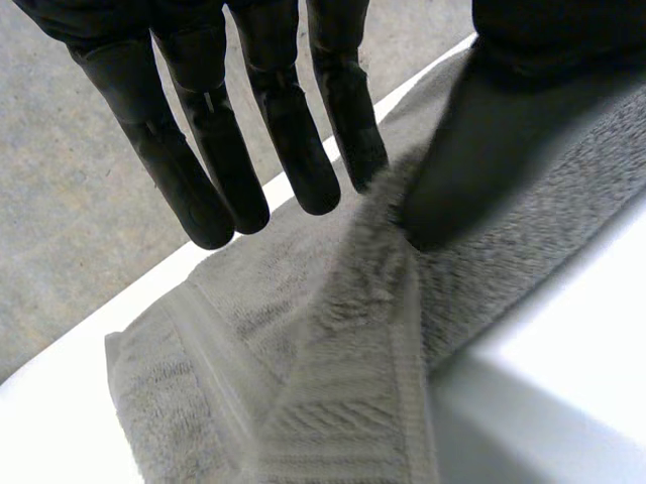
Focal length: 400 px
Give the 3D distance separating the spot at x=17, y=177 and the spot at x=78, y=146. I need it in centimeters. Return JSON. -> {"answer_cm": 8.7}
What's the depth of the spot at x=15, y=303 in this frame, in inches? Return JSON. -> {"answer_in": 21.9}
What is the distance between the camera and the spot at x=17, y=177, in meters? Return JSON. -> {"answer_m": 0.533}
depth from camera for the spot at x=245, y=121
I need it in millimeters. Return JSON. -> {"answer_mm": 648}
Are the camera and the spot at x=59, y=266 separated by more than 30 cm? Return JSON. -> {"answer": true}
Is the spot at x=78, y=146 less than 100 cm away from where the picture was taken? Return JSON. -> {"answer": true}
